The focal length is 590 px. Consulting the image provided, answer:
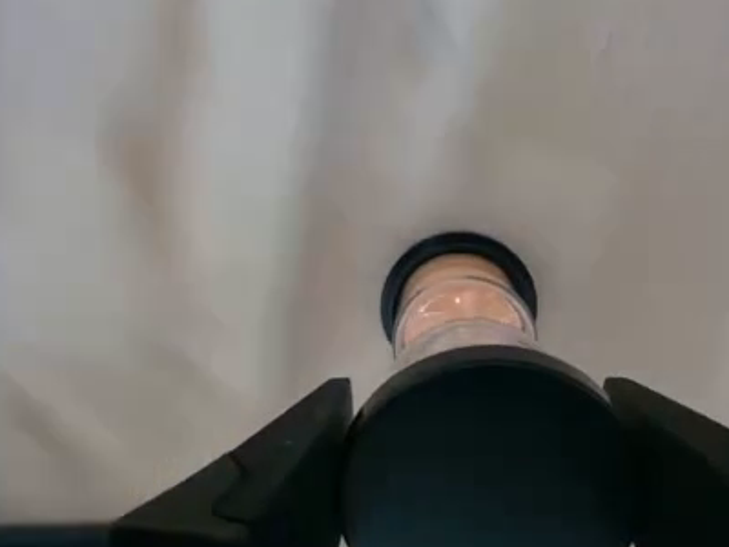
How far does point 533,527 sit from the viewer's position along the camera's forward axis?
81 mm

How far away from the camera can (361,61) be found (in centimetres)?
17.0

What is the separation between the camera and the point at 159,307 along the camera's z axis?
20.2 cm

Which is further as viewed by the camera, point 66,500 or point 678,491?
point 66,500

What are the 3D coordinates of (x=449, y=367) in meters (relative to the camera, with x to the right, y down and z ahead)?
(0.012, 0.013, 0.079)

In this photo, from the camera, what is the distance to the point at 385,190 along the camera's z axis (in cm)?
17.8

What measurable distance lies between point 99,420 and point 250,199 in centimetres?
10.1

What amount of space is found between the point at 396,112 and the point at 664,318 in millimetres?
100

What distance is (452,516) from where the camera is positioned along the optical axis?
3.19 inches

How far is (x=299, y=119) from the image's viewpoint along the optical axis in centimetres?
17.8

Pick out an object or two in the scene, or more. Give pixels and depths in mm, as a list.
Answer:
- black round disc (483,473): 80 mm

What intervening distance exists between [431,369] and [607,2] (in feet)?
0.410

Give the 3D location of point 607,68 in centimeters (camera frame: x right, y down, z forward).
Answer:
(6.6, -5.6, 15.7)

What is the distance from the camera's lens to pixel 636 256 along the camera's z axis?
0.547ft

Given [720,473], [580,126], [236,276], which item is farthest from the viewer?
[236,276]

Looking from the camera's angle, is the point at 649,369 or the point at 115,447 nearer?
the point at 649,369

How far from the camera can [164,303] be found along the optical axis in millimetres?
202

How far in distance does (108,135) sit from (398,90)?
0.091 m
